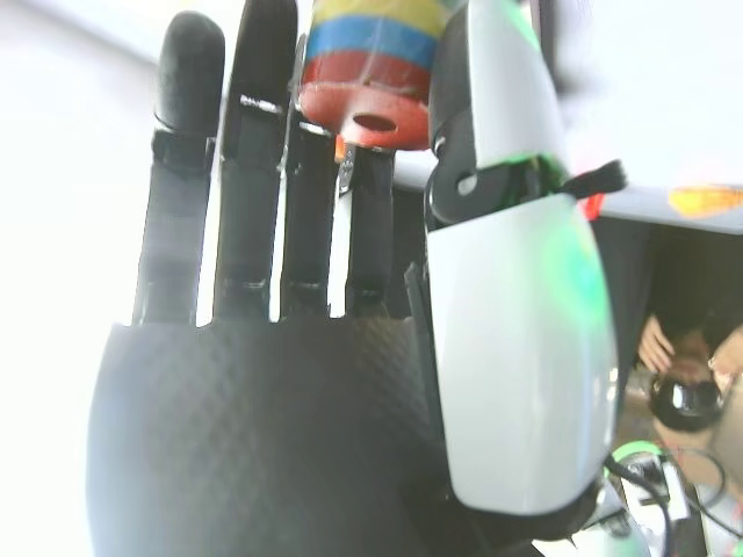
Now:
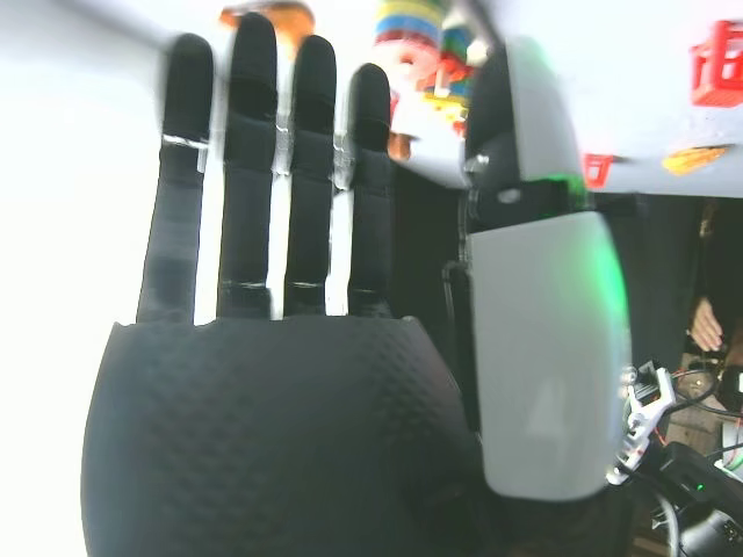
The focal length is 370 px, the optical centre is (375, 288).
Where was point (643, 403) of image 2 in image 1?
[646, 504]
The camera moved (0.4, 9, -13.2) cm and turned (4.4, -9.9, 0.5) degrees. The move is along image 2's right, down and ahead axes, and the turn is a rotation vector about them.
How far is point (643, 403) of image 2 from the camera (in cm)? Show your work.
Same point in image 1: (646, 504)
Lens distortion: too large to triangulate
Estimated depth ~ 38.6 cm
